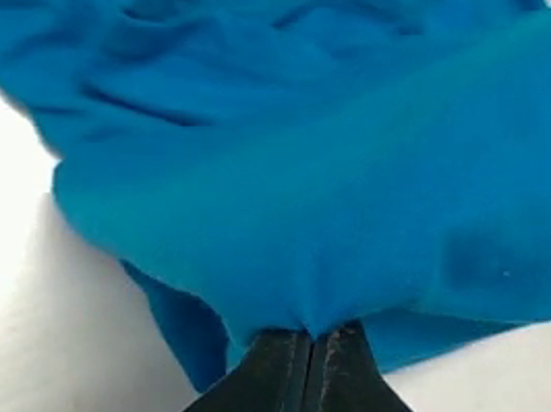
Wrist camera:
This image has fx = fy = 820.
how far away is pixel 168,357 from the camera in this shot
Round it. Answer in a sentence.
The depth is 31 cm.
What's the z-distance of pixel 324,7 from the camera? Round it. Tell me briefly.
33 cm or so.
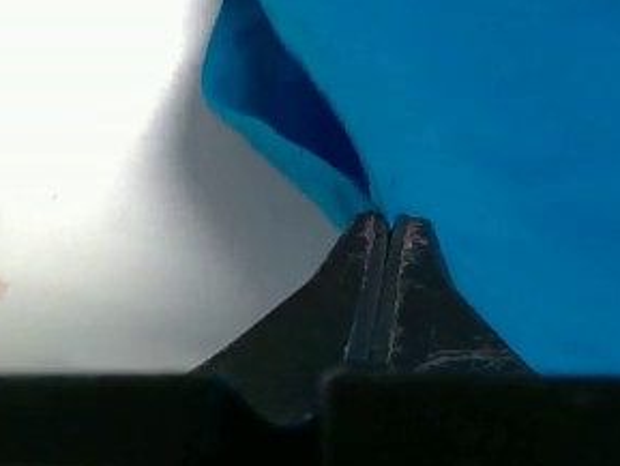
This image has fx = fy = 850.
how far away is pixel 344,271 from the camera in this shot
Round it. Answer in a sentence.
The depth is 12 cm.
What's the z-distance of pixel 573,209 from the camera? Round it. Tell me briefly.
29 cm or so.
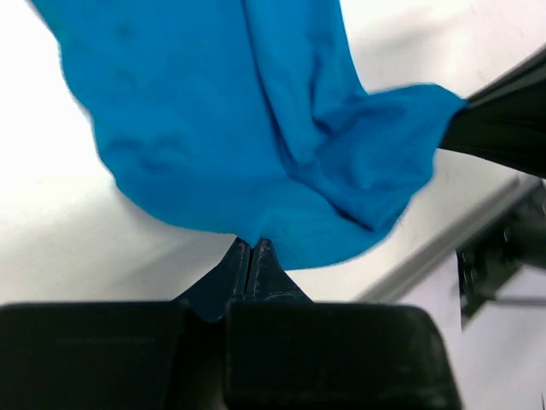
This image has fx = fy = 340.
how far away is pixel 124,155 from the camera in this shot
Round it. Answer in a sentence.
The depth is 20 cm.
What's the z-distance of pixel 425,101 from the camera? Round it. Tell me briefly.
20 cm or so.
